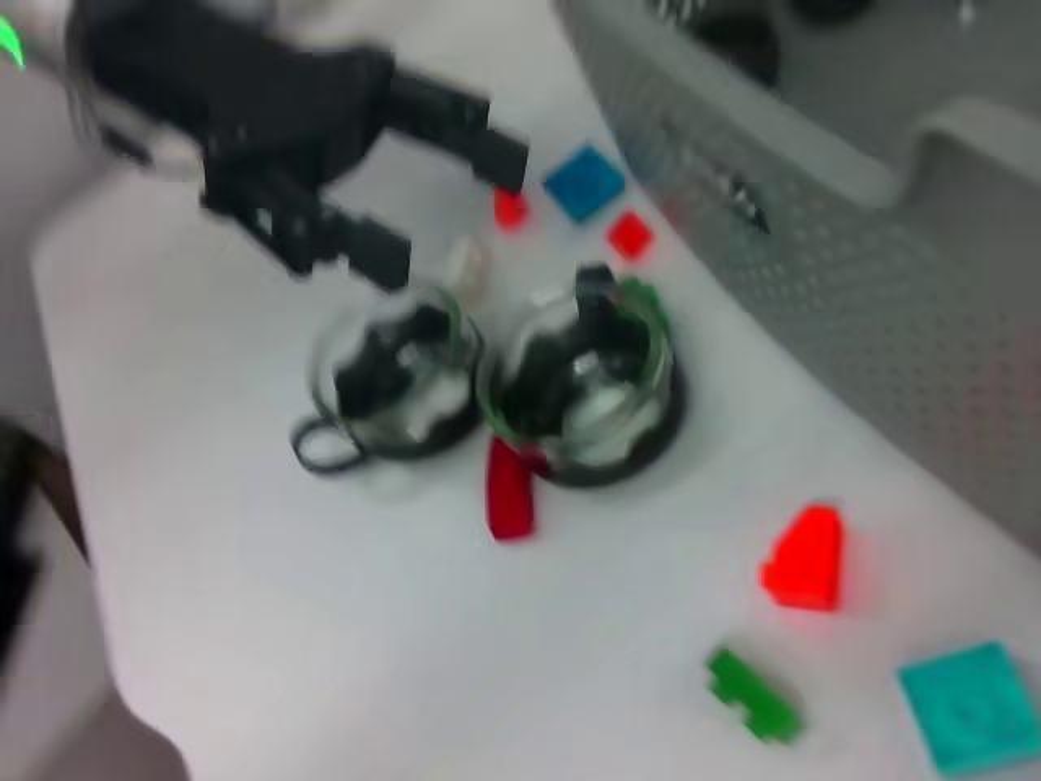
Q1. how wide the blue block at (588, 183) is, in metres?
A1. 0.031 metres

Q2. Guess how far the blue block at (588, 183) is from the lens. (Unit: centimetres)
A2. 47.7 centimetres

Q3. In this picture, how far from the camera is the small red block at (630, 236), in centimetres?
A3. 44.9 centimetres

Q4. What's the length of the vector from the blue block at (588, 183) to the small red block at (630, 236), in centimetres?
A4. 4.5 centimetres

